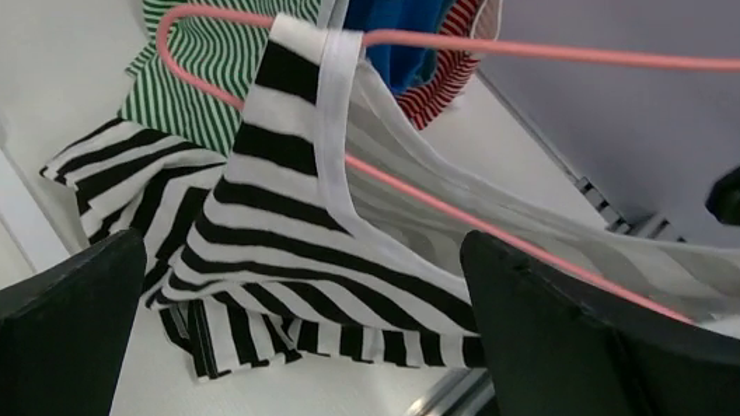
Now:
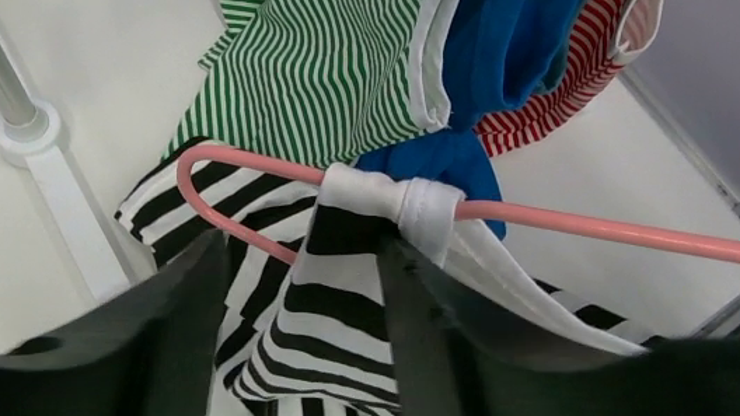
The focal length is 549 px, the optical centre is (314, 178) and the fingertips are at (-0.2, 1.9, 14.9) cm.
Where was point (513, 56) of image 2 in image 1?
[395, 53]
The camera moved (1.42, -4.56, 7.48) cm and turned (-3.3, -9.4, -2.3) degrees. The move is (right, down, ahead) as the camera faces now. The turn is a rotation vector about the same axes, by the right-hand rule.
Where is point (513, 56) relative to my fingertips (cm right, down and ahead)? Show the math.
In image 1: (395, 53)
Lens distortion: small
With the camera's turn undone = (395, 53) rotated by (3.3, 9.4, 2.3) degrees = (498, 19)
Shift in y = 19 - 56 = -37 px
Pixels from centre = 19 - 178 = -159 px
Depth = (focal length * move down - pixels from centre * move ahead) / shift = (549 * (-4.56) - (-159) * 7.48) / (-37) = (-2503.44 - (-1189.32)) / (-37) = -1314.12 / (-37) = 35.5 cm
Right of the camera = (x - centre x) * depth / focal length = (513 - 314) * 35.5 / 549 = 12.9 cm
Down from the camera = (y - centre y) * depth / focal length = (56 - 178) * 35.5 / 549 = -7.9 cm
From the fingertips = (right, down, depth) - fingertips = (12.9, -7.9, 35.5) - (-0.2, 1.9, 14.9) = (13.1, -9.8, 20.6) cm
Between the fingers? no
